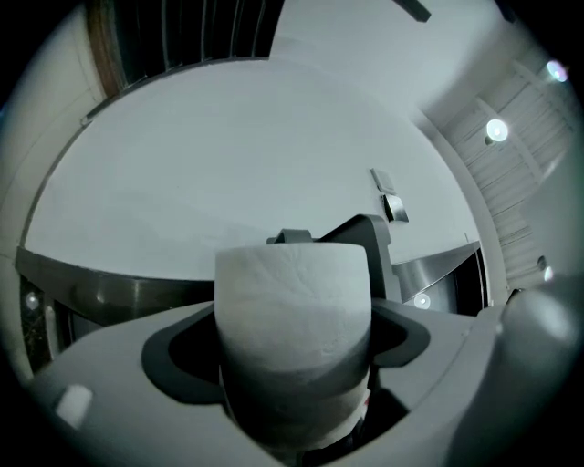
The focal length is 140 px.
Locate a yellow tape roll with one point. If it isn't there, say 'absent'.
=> absent
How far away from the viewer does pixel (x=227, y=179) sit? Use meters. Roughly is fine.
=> 0.23
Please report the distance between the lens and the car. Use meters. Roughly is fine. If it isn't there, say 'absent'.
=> absent
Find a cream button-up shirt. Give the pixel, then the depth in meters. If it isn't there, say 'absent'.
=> absent
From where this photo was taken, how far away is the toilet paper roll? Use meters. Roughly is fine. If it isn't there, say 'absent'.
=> 0.06
